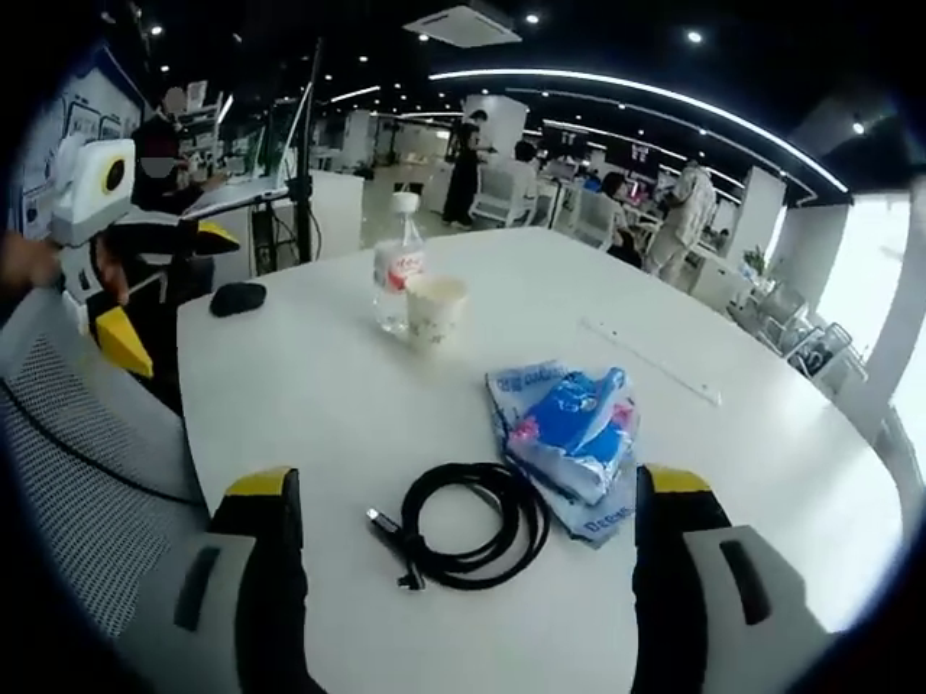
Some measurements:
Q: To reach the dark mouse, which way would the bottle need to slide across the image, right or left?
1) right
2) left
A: 2
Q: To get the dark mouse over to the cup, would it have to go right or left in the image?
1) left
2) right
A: 2
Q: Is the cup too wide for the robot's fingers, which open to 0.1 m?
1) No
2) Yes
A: 1
